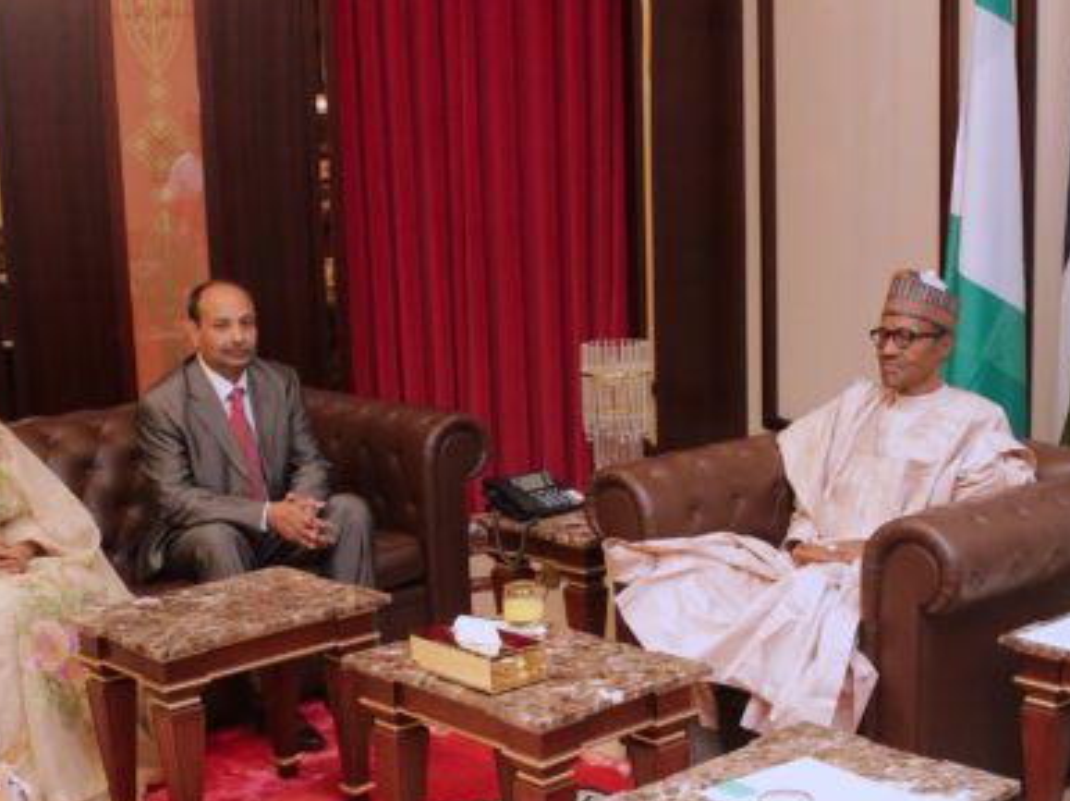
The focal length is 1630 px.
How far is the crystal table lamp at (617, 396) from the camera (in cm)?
484.8
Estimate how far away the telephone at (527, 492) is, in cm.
474.6
